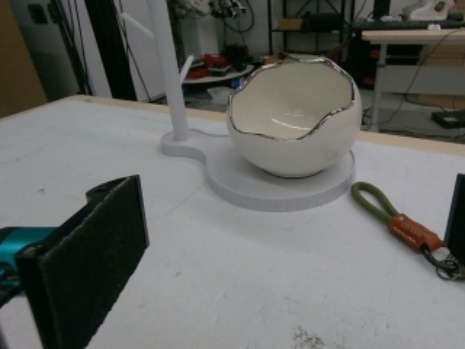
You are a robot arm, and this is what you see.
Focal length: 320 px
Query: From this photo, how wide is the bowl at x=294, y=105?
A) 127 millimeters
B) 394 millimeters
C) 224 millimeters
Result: A
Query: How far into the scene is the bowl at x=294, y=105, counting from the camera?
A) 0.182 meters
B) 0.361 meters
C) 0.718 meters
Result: B
